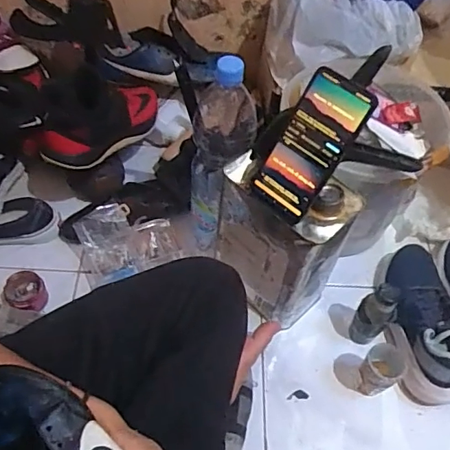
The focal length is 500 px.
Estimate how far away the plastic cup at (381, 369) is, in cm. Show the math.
Edge pixels: (378, 343), (378, 394)
True size across the view ≈ 7.0 cm
Apparent size = 394 − 343 = 51 px
Distance from the camera = focal length × true size ÷ apparent size = 500 × 7.0 ÷ 51 = 68.6 cm
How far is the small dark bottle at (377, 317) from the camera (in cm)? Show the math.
Edge pixels: (396, 288), (350, 339)
True size across the view ≈ 9.9 cm
Apparent size = √((396 − 350)² + (339 − 288)²) = 69 px
Distance from the camera = focal length × true size ÷ apparent size = 500 × 9.9 ÷ 69 = 71.7 cm
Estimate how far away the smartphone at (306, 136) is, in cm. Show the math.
Edge pixels: (350, 81), (271, 207)
True size across the view ≈ 17.1 cm
Apparent size = √((350 − 271)² + (207 − 81)²) = 149 px
Distance from the camera = focal length × true size ÷ apparent size = 500 × 17.1 ÷ 149 = 57.4 cm
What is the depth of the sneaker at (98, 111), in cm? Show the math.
Edge pixels: (41, 86), (154, 125)
True size across the view ≈ 19.4 cm
Apparent size = √((154 − 41)² + (125 − 86)²) = 120 px
Distance from the camera = focal length × true size ÷ apparent size = 500 × 19.4 ÷ 120 = 80.8 cm
